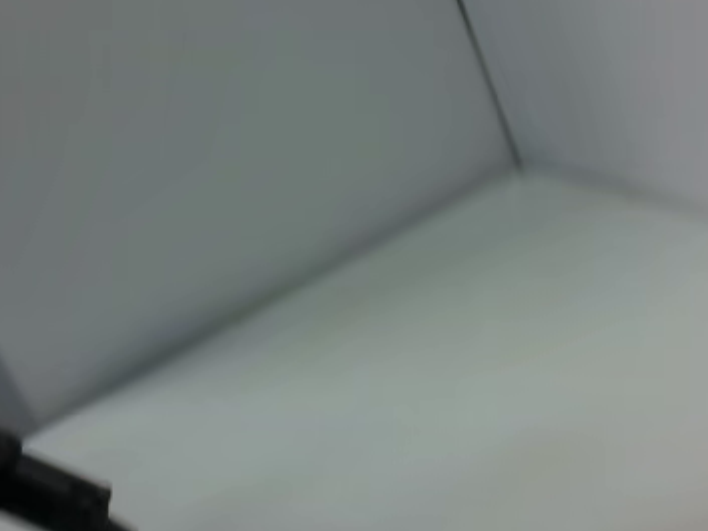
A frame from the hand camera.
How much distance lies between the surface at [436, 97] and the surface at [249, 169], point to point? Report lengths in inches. Roughly 5.7 in.
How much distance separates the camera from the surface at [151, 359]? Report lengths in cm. Approximately 83.4 cm.
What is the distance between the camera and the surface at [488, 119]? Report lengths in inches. 34.6 in or so.
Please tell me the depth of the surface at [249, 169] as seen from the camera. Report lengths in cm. I'd estimate 82.2 cm.
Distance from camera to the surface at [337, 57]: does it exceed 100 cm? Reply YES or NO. NO
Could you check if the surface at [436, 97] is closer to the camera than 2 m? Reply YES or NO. YES
